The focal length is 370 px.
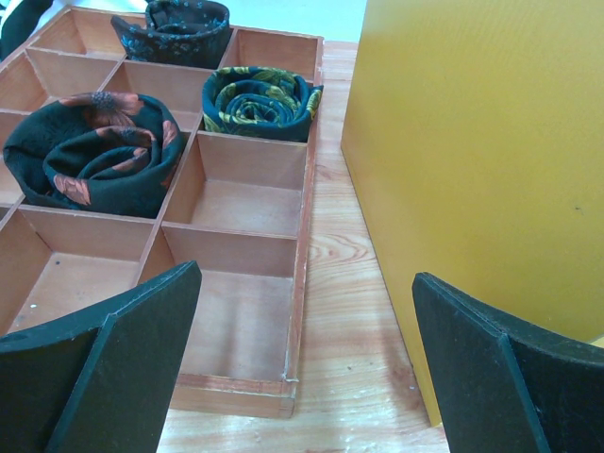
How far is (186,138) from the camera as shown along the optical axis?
0.263m

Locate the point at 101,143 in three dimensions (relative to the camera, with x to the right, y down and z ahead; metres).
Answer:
(-0.137, -0.057, 0.242)

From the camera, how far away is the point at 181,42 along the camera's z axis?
1.007 ft

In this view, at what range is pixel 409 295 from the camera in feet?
0.713

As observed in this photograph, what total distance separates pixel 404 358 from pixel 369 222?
10.0cm

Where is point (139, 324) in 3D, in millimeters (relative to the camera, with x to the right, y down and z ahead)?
(-45, 25, 97)

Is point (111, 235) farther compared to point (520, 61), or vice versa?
point (111, 235)

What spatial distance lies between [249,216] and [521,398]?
229 mm

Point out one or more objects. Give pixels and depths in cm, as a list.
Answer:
- brown divided wooden tray (307, 218): 23.0 cm

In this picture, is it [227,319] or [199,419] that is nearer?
[199,419]

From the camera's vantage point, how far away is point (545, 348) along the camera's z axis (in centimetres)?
7.3

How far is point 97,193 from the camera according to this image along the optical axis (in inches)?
8.10

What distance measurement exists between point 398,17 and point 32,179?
226 millimetres

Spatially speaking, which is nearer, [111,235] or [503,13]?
[503,13]

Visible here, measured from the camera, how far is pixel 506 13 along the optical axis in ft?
0.409

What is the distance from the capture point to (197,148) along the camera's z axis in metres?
0.270

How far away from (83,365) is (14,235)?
188 mm

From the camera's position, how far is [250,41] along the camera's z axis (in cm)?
36.7
